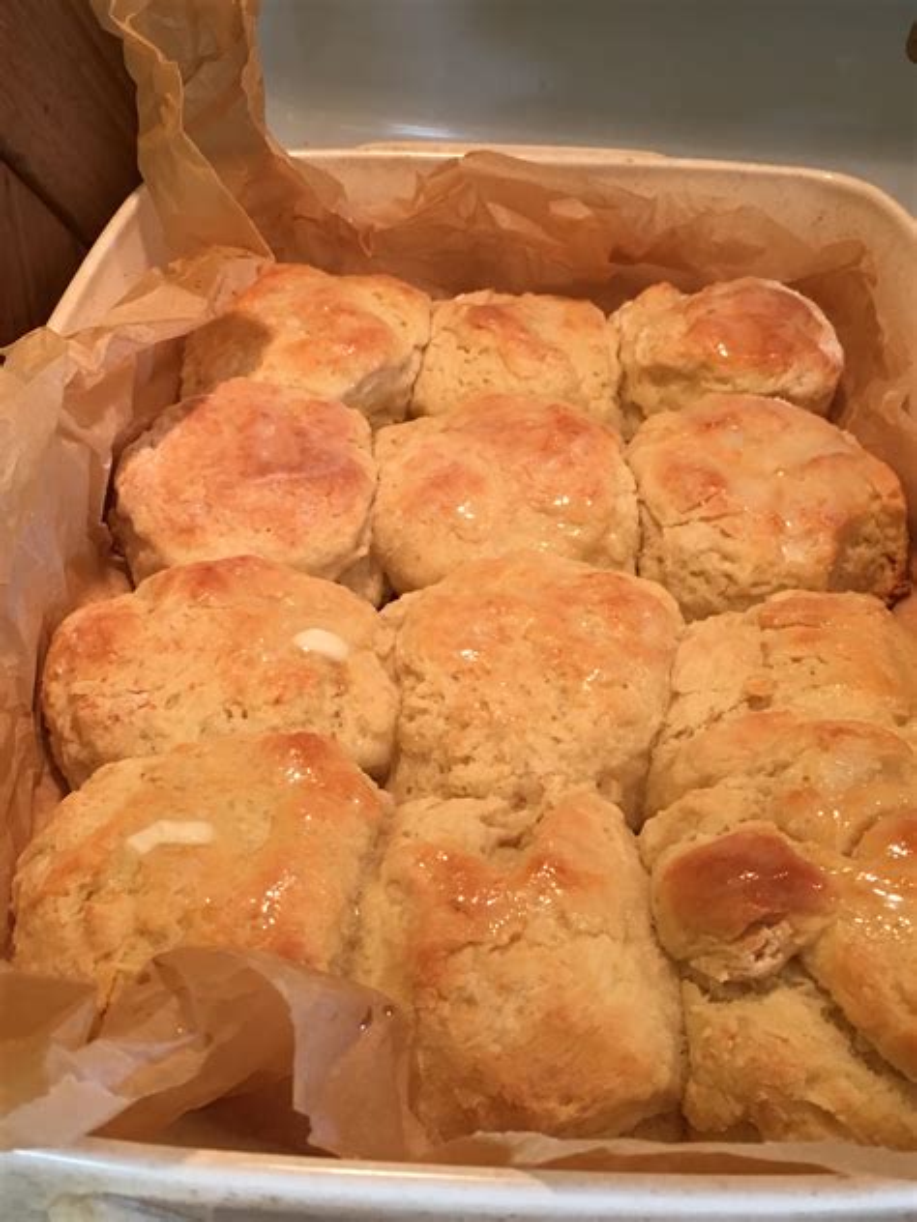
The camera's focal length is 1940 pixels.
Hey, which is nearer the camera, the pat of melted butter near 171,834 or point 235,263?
pat of melted butter near 171,834
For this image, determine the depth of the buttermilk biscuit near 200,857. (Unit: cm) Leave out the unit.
36.7
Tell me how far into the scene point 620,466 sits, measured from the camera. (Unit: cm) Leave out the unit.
45.4
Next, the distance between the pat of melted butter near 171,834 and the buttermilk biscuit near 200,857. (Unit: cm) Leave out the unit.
0.9
